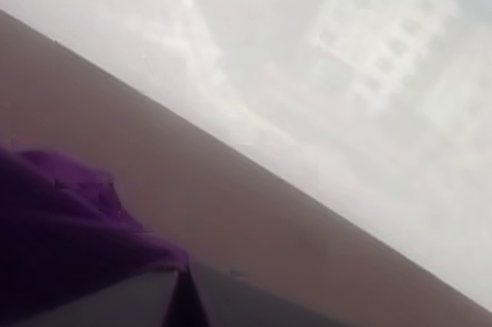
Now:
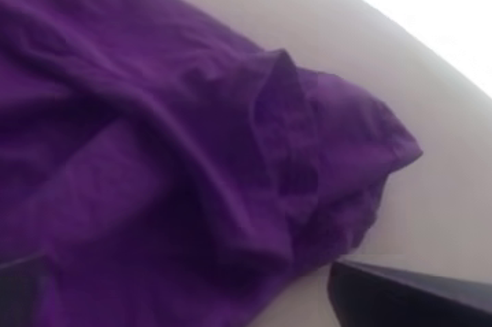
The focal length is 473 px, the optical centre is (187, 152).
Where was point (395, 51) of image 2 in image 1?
[238, 200]
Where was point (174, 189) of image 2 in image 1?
out of view
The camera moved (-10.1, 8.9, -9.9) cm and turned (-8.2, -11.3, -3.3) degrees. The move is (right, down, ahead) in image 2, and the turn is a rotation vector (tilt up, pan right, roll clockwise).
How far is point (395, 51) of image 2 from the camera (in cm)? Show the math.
Match in image 1: (238, 200)
Lens distortion: too large to triangulate
Depth ≈ 41.9 cm
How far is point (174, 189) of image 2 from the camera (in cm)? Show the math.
Match in image 1: out of view, so can't triangulate
Depth ≈ 27.6 cm
